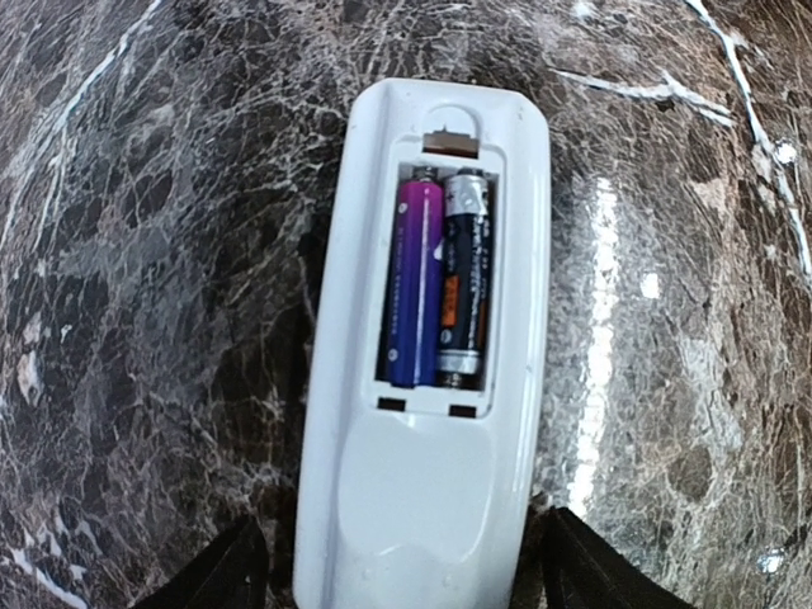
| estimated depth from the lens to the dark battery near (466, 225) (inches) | 3.5 |
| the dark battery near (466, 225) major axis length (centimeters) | 4.6 |
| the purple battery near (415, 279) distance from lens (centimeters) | 8.6 |
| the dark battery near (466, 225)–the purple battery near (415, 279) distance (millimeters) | 16 |
